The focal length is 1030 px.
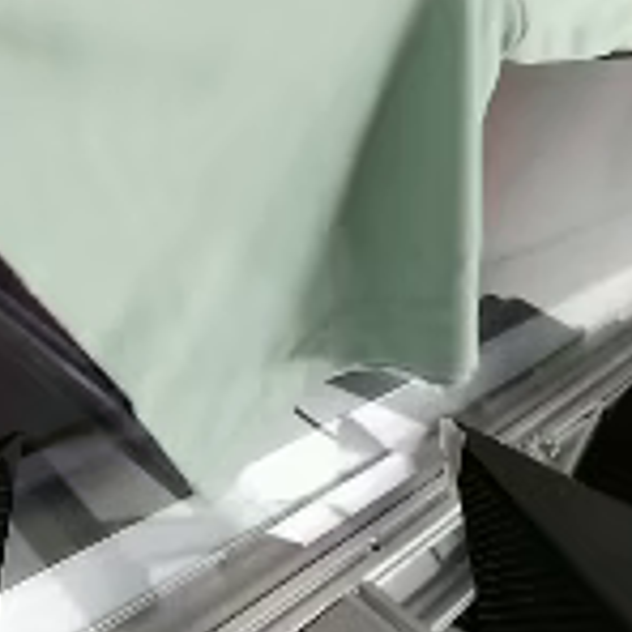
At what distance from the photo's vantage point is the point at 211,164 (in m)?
0.233

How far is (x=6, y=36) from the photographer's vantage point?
6.64 inches

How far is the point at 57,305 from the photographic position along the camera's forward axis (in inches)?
8.52

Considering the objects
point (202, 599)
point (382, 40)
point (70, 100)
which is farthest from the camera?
point (202, 599)

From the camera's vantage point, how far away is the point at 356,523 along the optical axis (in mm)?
468

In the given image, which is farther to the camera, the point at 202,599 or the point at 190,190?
the point at 202,599

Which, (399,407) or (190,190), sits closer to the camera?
(190,190)

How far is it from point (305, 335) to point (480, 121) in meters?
0.084

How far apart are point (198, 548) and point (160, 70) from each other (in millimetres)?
187

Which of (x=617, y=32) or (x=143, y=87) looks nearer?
(x=143, y=87)

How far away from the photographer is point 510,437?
0.582 metres

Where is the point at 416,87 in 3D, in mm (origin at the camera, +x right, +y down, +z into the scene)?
(26, -60, 271)

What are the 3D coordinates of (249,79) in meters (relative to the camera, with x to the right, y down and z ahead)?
(-0.015, -0.053, 0.227)

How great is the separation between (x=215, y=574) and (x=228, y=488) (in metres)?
0.056

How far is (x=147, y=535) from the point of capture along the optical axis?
30.7 cm

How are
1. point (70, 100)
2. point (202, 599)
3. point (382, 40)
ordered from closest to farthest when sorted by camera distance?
1. point (70, 100)
2. point (382, 40)
3. point (202, 599)

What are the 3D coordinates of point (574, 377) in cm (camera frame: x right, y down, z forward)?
(16.1, 3.9, 65.9)

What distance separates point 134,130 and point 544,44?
0.180m

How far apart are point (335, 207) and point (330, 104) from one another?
0.123 ft

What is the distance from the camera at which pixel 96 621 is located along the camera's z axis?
311mm

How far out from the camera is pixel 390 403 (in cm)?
41.6

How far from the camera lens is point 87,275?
21.9 cm

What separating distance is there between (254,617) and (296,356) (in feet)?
0.474
